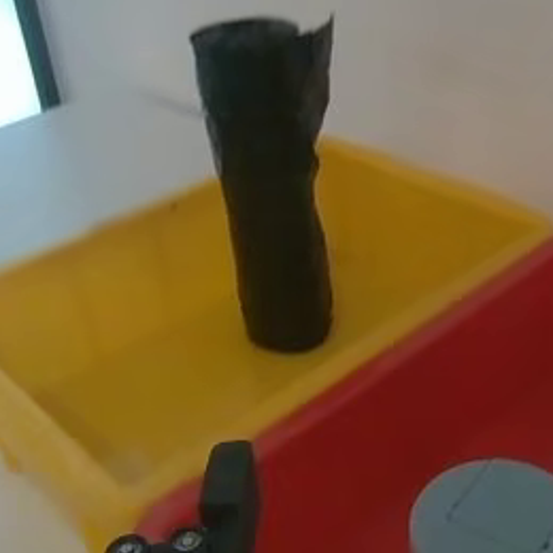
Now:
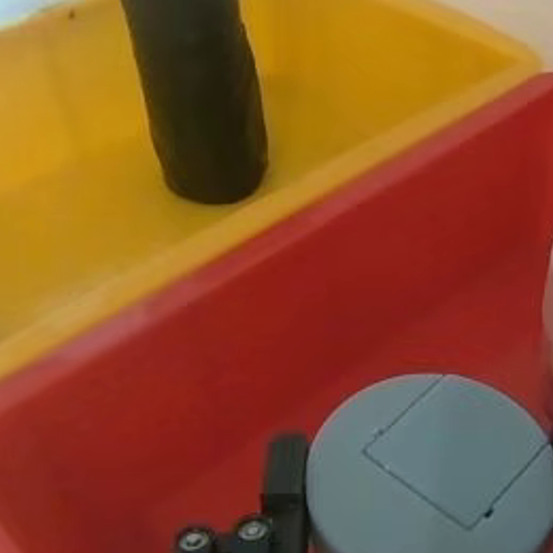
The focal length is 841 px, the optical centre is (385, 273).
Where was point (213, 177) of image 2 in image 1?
[294, 331]
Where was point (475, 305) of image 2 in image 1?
[520, 420]
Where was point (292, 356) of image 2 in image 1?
[388, 464]
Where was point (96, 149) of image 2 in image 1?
[188, 314]
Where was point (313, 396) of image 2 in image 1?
[403, 498]
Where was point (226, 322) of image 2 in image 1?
[345, 436]
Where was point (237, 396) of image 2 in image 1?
[350, 497]
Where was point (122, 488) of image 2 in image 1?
out of view
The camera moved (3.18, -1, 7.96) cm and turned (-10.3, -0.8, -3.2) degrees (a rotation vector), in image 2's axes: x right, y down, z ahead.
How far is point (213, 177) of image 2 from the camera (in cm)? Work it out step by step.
Same point in image 1: (294, 331)
Lens distortion: small
With the camera's turn undone = (294, 331) rotated by (10.3, 0.8, 3.2) degrees = (307, 175)
Shift in x = 307 - 213 = 94 px
Pixels from centre = 307 - 385 = -78 px
Depth = (focal length * move right - pixels from centre * move ahead) / shift = (841 * 3.18 - (-78) * 7.96) / 94 = (2674.38 - (-620.88)) / 94 = 3295.26 / 94 = 35.1 cm
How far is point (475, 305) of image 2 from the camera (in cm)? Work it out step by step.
Same point in image 1: (520, 420)
Lens distortion: small
With the camera's turn undone = (520, 420) rotated by (10.3, 0.8, 3.2) degrees = (526, 275)
Shift in x = 526 - 475 = 51 px
Pixels from centre = 526 - 385 = 141 px
Depth = (focal length * move right - pixels from centre * move ahead) / shift = (841 * 3.18 - 141 * 7.96) / 51 = (2674.38 - 1122.36) / 51 = 1552.02 / 51 = 30.4 cm
